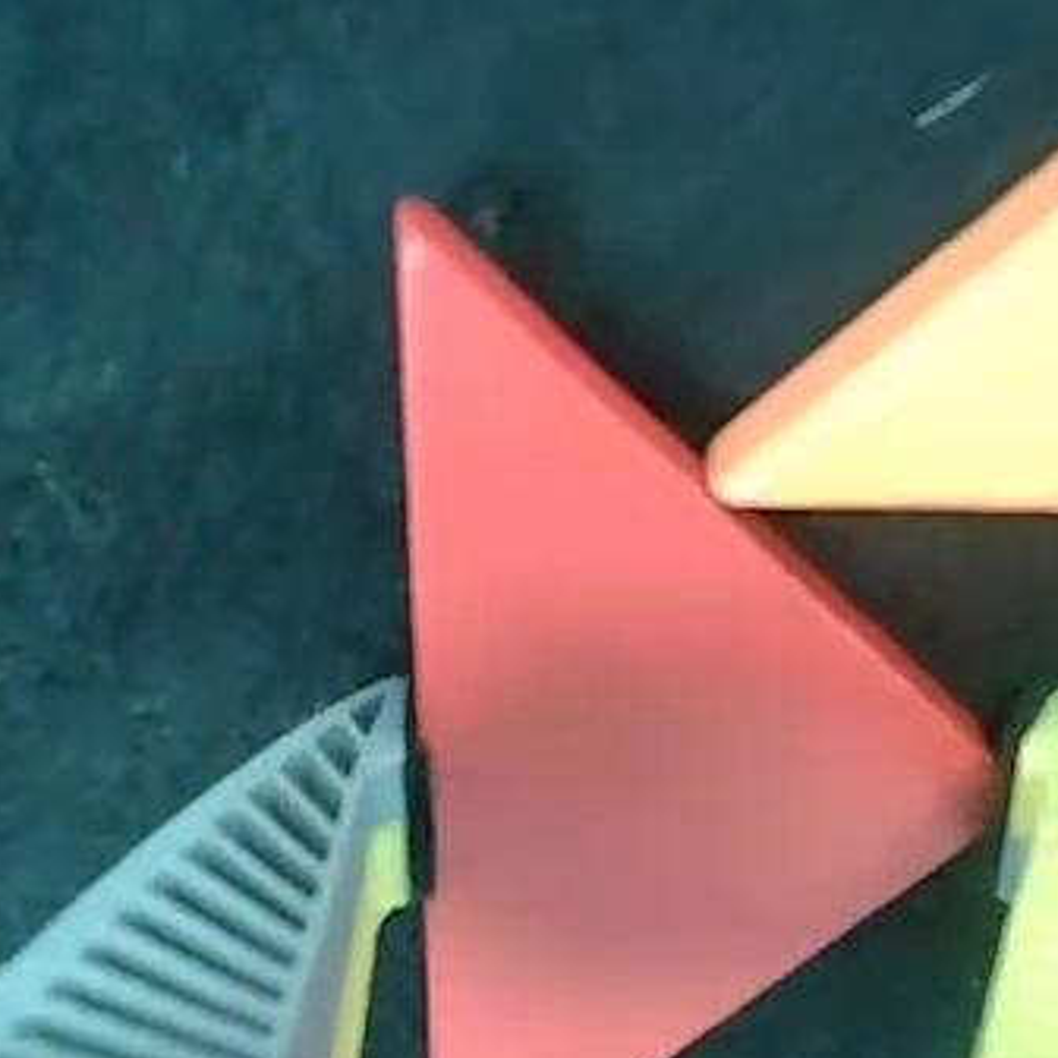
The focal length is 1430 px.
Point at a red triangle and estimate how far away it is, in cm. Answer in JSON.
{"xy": [694, 766], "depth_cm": 11.6}
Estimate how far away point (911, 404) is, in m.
0.100
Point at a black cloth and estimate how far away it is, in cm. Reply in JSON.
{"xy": [7, 96], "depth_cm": 10.2}
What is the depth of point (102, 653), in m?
0.123
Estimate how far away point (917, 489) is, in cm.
10.5
